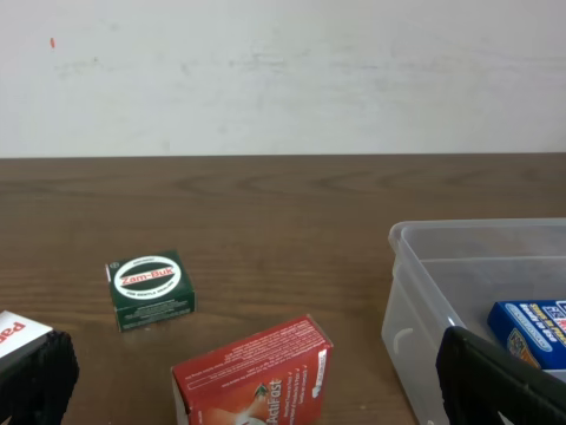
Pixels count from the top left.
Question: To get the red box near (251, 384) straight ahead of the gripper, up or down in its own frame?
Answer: down

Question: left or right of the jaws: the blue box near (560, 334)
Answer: right

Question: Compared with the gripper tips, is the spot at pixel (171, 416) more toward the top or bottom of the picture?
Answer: bottom

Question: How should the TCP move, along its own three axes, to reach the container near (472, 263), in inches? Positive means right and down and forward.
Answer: (6.6, 3.5, 6.7)

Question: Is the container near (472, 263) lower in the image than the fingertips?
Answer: no

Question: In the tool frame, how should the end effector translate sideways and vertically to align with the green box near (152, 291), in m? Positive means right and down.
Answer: (-0.078, 0.123)

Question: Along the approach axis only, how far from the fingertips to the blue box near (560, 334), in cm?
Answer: 13.7

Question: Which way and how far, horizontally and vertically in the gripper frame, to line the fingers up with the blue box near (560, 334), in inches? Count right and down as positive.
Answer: (8.9, 5.0)

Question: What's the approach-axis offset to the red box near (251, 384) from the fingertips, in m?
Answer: 0.066

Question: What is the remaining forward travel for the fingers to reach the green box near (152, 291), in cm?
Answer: 18.2

